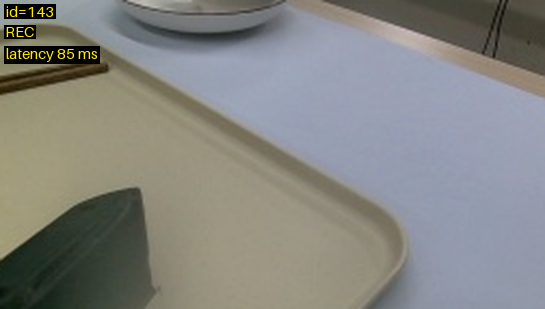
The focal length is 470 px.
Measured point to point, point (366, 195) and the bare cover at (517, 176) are 0.120 m apart.
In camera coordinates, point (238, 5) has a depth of 0.452 m.
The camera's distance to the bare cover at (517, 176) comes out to 0.297 m.
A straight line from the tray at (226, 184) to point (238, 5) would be 0.235 m long.
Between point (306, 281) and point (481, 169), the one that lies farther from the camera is point (481, 169).
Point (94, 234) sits 0.073 m from the camera.
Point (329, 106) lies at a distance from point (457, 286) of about 0.178 m.
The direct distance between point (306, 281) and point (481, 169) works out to 0.155 m.
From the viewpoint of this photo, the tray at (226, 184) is 0.278 m away.
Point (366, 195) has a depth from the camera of 0.254 m.
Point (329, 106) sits 0.361 m from the camera.
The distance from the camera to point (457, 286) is 0.224 m.
